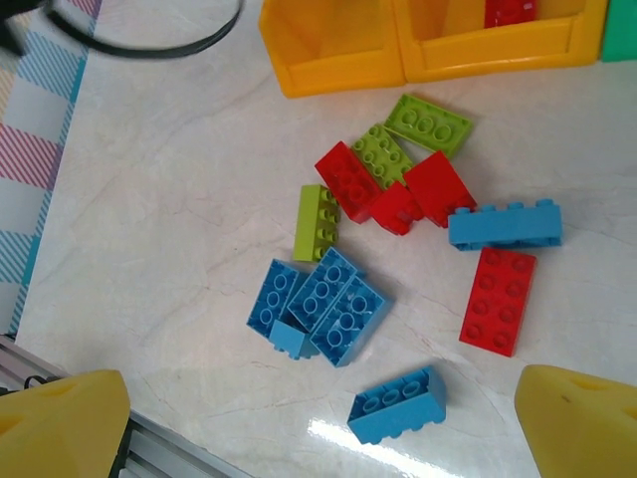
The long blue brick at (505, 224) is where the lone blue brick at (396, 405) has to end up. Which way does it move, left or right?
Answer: right
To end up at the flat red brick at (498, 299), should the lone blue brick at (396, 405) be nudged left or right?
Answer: right
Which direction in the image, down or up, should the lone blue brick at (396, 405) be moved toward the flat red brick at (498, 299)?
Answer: up
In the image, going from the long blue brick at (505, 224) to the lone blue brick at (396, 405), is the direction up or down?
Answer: down
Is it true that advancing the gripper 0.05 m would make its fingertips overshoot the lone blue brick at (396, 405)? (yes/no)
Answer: No
